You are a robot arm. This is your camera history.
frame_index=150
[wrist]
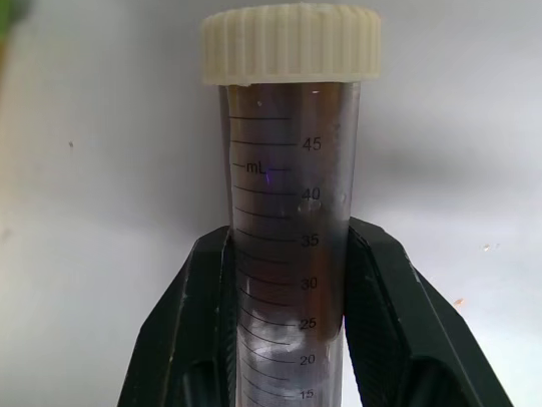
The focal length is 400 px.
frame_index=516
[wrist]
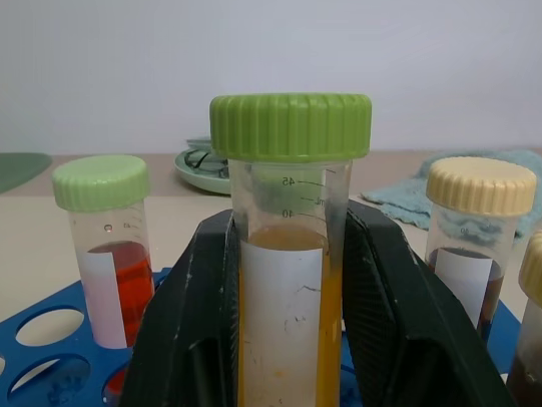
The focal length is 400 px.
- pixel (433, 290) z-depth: 7 cm.
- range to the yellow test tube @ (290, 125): 7 cm.
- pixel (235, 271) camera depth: 8 cm.
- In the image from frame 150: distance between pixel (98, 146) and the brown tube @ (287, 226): 6 cm.
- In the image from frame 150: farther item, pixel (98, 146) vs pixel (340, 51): Pixel (98, 146).
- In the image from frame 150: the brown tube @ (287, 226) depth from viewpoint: 8 cm.
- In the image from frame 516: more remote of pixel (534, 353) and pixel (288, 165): Pixel (534, 353).
